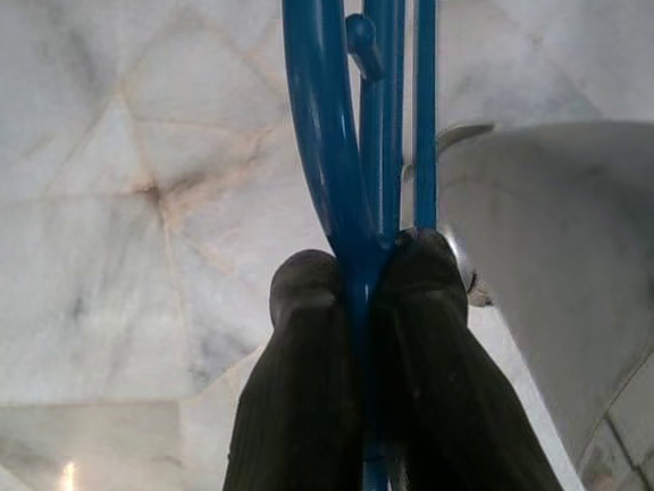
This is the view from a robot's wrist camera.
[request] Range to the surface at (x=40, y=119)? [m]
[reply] The surface at (x=40, y=119) has a depth from the camera of 0.627 metres.
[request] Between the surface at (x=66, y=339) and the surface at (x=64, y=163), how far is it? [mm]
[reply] Between the surface at (x=64, y=163) and the surface at (x=66, y=339), the distance is 265 millimetres.
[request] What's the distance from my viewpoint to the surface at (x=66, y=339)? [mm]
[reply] In camera coordinates, the surface at (x=66, y=339) has a depth of 687 millimetres.
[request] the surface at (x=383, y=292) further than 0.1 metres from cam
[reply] nope
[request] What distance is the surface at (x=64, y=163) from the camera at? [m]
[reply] Relative to the camera, the surface at (x=64, y=163) sits at a depth of 0.635 metres.
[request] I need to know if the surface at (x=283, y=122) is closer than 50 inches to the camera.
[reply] yep
